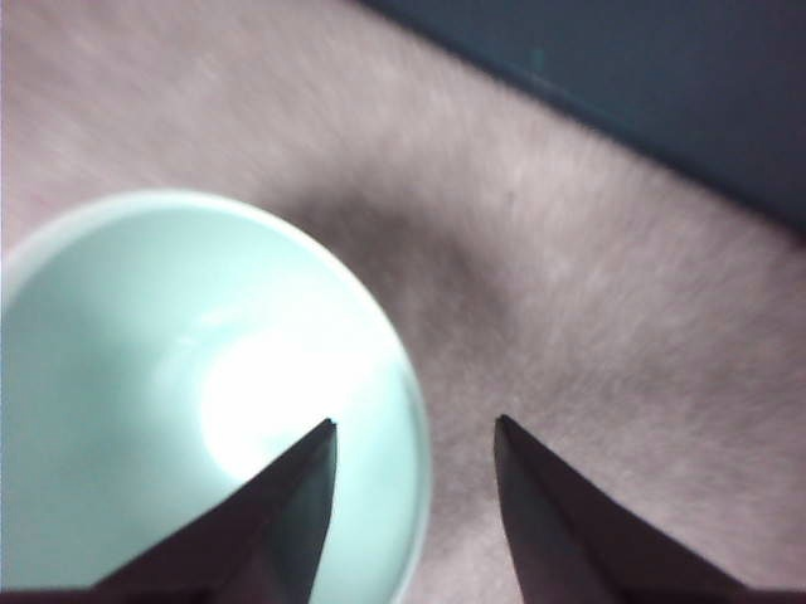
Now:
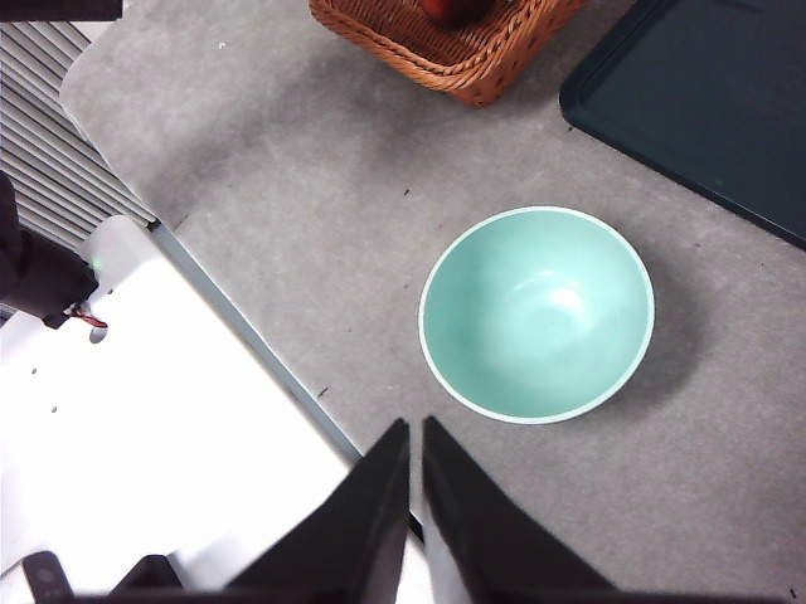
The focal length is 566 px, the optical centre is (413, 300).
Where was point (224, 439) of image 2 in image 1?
out of view
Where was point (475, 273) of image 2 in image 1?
[72, 342]
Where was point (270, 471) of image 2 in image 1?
out of view
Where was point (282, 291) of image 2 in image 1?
out of view
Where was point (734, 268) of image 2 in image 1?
[581, 239]
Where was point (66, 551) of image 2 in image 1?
out of view
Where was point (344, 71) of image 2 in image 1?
out of view
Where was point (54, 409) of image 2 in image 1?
out of view
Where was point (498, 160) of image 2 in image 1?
[120, 39]
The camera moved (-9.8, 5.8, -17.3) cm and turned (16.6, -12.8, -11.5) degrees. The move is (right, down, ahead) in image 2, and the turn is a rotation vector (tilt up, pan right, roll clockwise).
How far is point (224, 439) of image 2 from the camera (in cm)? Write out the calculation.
Same point in image 1: out of view, so can't triangulate
Depth by eye: about 39.4 cm
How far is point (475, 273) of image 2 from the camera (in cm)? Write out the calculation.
Same point in image 1: (72, 342)
Lens distortion: small
Corrected for the turn = (72, 342) rotated by (-16.6, 12.8, 11.5) degrees = (198, 446)
Shift in x = 198 - 475 = -277 px
Pixels from centre = 198 - 413 = -215 px
Depth = (focal length * move right - pixels from centre * move ahead) / shift = (566 * (-9.8) - (-215) * (-17.3)) / (-277) = (-5546.8 - 3719.5) / (-277) = -9266.3 / (-277) = 33.5 cm
